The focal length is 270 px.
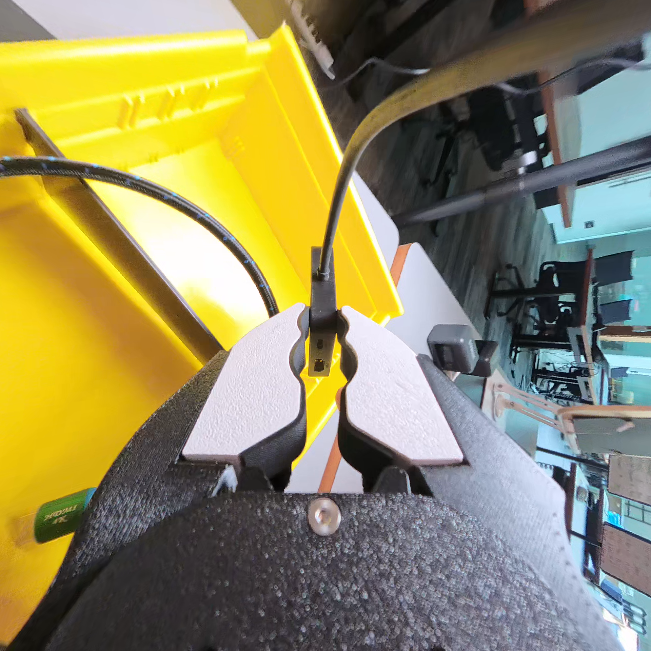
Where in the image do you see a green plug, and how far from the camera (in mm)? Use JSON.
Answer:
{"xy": [58, 518], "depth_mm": 147}

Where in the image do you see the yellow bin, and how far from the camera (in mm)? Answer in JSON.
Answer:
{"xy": [158, 105], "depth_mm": 149}

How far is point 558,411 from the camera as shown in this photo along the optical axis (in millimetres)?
544

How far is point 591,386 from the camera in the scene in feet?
9.708

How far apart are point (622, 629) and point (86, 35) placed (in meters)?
6.342

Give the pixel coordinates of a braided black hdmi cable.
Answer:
(197, 214)

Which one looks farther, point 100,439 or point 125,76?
point 100,439

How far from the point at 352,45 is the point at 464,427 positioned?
1928 millimetres

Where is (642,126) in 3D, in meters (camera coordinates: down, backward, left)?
(-2.351, -3.230, -3.743)

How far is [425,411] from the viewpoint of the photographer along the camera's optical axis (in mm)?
75

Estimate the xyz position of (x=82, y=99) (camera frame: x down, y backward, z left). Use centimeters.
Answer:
(-9.6, -11.6, 10.3)

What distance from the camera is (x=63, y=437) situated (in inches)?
6.70

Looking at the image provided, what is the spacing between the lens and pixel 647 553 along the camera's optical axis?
132.3cm

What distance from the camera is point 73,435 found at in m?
0.173

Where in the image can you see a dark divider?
(116, 247)

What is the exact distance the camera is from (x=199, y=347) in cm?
18.6

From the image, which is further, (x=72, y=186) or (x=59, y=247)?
(x=59, y=247)

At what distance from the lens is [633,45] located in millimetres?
1349

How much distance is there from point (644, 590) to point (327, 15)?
10.114 feet

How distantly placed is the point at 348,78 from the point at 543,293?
2402 millimetres

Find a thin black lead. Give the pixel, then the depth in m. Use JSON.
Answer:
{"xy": [334, 211], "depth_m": 0.109}

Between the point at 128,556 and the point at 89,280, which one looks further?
the point at 89,280

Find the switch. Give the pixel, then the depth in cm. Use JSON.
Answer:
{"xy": [322, 317], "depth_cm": 12.7}
